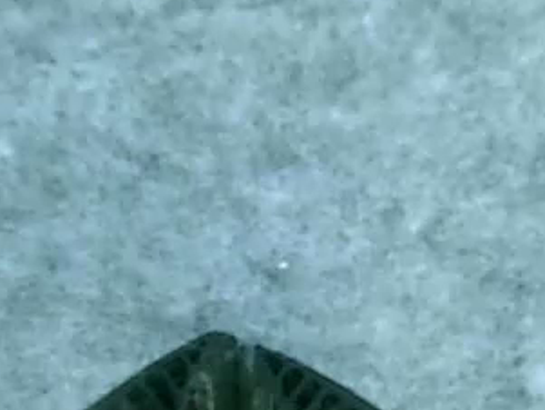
Q1. Along the viewing direction, how far away is point (x=469, y=109)?
[A] 10.7 cm
[B] 37.3 cm
[C] 20.0 cm
[D] 5.7 cm
A1. [A] 10.7 cm

Q2. How far away does point (x=105, y=164) sit from the point where this was shot?
[A] 5.2 cm
[B] 11.2 cm
[C] 2.4 cm
A2. [B] 11.2 cm

Q3. What is the distance between the camera and point (x=397, y=78)?
[A] 19.0 cm
[B] 10.6 cm
[C] 34.0 cm
A3. [B] 10.6 cm

Q4. Tell me how far into the scene point (x=180, y=392) sits, measured from the camera.
[A] 20.3 cm
[B] 39.3 cm
[C] 76.0 cm
[D] 10.5 cm
A4. [D] 10.5 cm

Q5. How far apart, point to point, are point (x=105, y=164) and point (x=326, y=356)?
[A] 2.1 cm
[B] 1.1 cm
[C] 4.1 cm
[D] 8.1 cm
A5. [C] 4.1 cm

Q6. What's the camera depth reading for point (x=353, y=60)?
[A] 21.8 cm
[B] 5.1 cm
[C] 10.6 cm
[D] 2.5 cm
A6. [C] 10.6 cm

Q7. Need depth of point (x=520, y=180) from the camera.
[A] 5.2 cm
[B] 23.1 cm
[C] 2.4 cm
[D] 10.9 cm
A7. [D] 10.9 cm

